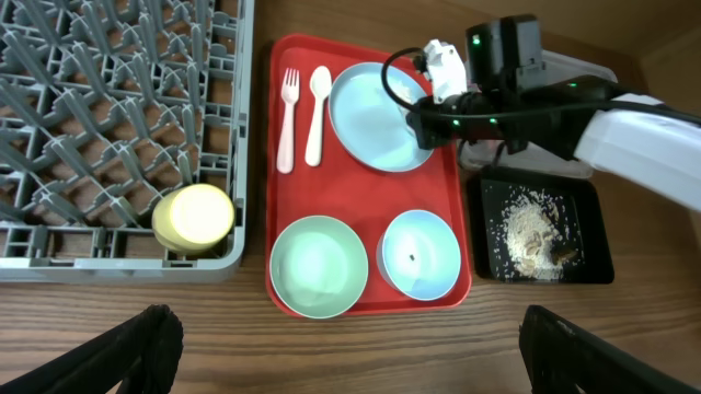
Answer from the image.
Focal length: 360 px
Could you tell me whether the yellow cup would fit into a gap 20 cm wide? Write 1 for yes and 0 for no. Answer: 1
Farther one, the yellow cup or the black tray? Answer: the black tray
